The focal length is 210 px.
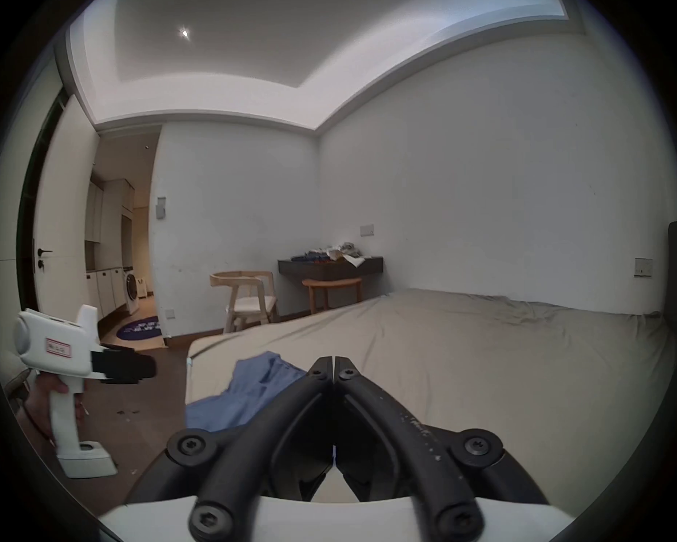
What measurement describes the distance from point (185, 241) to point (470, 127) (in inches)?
102.32

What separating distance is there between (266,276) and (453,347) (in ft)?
5.665

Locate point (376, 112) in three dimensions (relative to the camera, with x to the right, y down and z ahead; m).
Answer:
(0.375, -1.546, 1.610)

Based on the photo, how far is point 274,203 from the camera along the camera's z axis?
218.9 cm

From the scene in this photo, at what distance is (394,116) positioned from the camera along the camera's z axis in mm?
1463

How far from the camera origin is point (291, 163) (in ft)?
7.464

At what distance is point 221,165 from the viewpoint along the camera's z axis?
181.6 cm

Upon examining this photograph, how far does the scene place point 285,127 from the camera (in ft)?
7.101

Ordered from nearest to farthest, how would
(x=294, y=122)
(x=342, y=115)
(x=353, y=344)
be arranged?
1. (x=353, y=344)
2. (x=342, y=115)
3. (x=294, y=122)

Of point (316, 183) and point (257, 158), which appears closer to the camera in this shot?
point (257, 158)

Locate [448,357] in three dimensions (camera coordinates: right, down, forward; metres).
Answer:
(0.347, 0.273, 0.559)

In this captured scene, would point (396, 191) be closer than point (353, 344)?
No

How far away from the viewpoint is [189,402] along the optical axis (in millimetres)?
372

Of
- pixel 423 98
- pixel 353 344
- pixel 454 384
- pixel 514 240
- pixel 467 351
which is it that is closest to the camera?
pixel 454 384

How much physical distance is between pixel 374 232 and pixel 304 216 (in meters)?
0.963

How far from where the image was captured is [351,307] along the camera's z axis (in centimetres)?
118.0

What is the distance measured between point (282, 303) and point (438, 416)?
2.135 metres

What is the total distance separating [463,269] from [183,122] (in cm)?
310.5

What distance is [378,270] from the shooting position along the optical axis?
5.853 ft

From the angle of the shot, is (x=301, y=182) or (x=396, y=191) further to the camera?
(x=301, y=182)

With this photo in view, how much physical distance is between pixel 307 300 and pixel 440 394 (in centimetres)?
214.8

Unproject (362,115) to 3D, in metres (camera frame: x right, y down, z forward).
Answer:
(0.251, -1.631, 1.773)

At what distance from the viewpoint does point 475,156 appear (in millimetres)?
1031
